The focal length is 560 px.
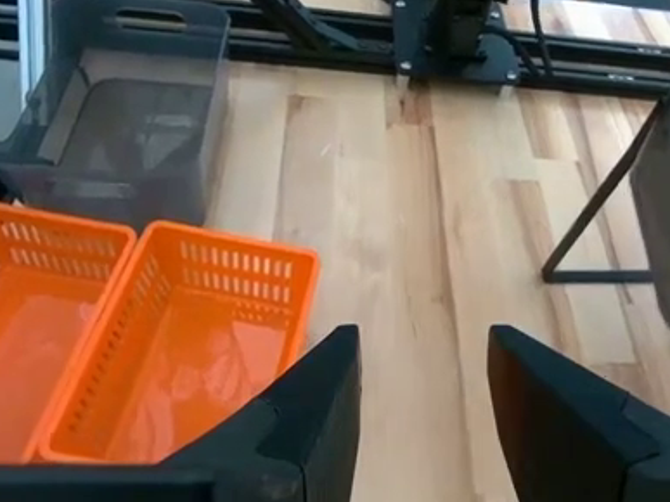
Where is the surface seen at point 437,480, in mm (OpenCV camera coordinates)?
(64, 143, 345)

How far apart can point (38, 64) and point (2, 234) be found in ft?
0.58

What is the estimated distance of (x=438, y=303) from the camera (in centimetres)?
41.9

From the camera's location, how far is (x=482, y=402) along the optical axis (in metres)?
0.38

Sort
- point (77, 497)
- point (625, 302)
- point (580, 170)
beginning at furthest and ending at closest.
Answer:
point (580, 170) → point (625, 302) → point (77, 497)

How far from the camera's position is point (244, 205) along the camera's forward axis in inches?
18.22

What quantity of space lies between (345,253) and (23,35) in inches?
12.72

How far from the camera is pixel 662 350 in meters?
0.41

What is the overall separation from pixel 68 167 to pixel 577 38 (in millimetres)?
534

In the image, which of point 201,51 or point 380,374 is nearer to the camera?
point 380,374

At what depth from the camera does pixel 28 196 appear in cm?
39.9

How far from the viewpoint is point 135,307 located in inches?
14.20

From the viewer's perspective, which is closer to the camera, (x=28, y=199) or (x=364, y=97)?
(x=28, y=199)

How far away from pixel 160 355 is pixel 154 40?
29.7 centimetres

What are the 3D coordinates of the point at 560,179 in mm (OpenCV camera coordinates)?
(207, -66, 502)

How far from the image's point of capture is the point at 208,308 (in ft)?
1.32

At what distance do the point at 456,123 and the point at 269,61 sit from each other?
0.20 m

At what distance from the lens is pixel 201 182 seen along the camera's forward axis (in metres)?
0.41

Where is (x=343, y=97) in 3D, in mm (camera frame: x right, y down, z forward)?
(10, -149, 549)

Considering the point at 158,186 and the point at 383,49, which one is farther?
the point at 383,49

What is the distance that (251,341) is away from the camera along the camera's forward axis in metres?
0.39

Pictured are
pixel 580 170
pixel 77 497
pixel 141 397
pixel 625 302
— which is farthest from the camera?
pixel 580 170

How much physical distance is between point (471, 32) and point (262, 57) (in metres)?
0.21
